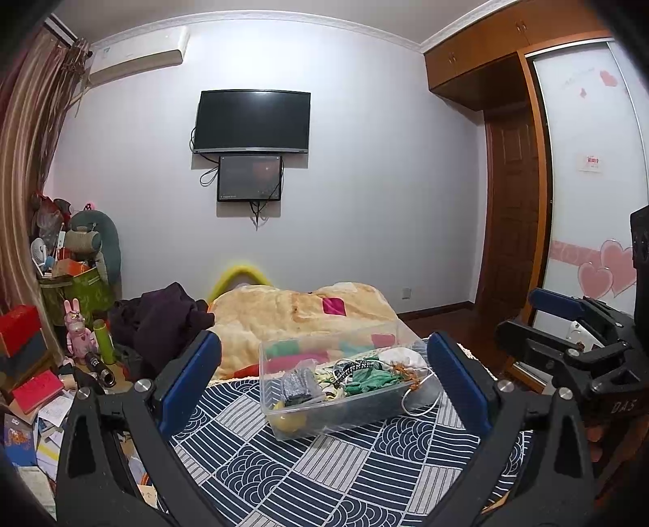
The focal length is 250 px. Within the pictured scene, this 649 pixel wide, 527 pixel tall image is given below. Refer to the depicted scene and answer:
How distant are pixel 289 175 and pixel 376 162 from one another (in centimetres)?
62.5

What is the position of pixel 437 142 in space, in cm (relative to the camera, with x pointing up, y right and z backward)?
(100.4, 94.9, -176.5)

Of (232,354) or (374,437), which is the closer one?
(374,437)

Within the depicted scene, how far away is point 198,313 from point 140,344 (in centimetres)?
21.8

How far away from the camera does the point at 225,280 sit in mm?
1505

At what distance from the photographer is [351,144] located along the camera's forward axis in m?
1.572

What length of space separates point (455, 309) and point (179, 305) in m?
2.339

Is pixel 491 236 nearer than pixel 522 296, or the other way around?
pixel 522 296

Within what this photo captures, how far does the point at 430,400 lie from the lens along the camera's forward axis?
11.98 inches

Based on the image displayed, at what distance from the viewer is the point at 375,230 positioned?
5.773 feet

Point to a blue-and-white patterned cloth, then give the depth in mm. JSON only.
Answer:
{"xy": [324, 465], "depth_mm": 227}

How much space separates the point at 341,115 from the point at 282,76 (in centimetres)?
50.5

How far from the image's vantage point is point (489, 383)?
0.070 metres

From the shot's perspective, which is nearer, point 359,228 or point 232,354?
point 232,354

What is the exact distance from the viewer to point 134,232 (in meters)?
1.268

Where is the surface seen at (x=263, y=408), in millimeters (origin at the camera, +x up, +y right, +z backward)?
(-168, -70, -245)

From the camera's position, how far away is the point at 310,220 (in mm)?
1608

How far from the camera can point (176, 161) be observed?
126.9 cm
